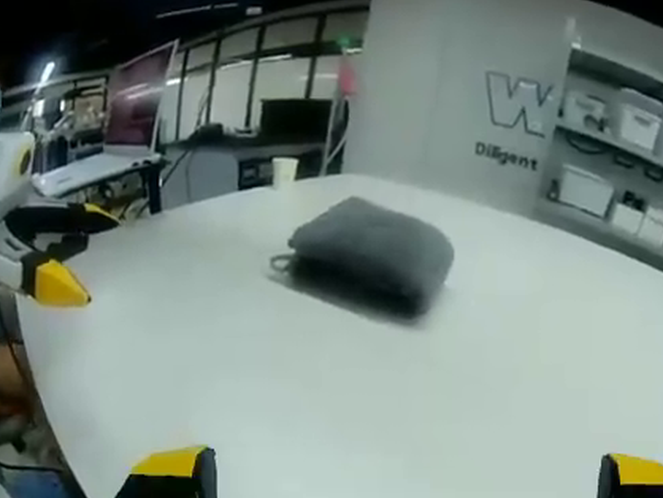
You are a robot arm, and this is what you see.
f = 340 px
Distance of the folded dark grey towel seen at (364,252) from camera < 20 inches? Return a boolean. true
Distance of the spot at (438,122) from camera < 230 inches? Return a boolean. true
Distance of the spot at (390,170) from camera < 200 inches? Return a boolean. true
Distance of the spot at (246,246) from camera < 11 inches? Return a boolean. false
Distance of the spot at (124,337) from camera < 30 inches? Return a boolean. true
Distance of the spot at (394,233) from camera < 30 inches? Return a boolean. true
Seen from the camera, which is farther off, the spot at (462,467) or the spot at (613,70)? the spot at (613,70)
